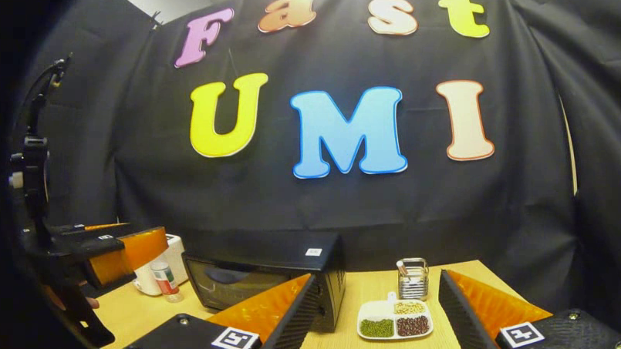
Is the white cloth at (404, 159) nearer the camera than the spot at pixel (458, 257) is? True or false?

Not in frame

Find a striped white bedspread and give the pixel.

Not in view

